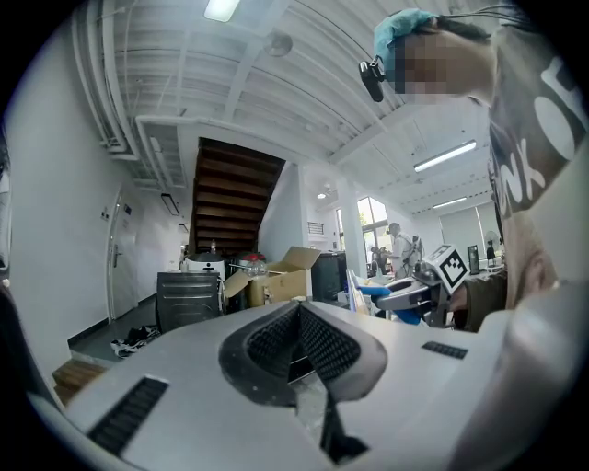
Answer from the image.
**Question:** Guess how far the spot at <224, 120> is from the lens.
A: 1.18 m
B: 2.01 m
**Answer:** A

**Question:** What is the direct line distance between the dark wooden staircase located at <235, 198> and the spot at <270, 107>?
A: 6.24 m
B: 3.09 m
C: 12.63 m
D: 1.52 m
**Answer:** D

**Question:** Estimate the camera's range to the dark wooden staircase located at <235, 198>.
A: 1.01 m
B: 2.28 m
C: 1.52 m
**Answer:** B

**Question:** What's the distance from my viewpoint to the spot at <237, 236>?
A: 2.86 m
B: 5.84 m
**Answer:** A

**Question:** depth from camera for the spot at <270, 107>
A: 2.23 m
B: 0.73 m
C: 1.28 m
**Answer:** C

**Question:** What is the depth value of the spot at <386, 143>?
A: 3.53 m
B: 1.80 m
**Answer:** B

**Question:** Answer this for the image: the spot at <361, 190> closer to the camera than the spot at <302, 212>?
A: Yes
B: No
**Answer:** B

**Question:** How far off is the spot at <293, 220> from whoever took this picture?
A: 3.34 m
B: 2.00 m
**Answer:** B

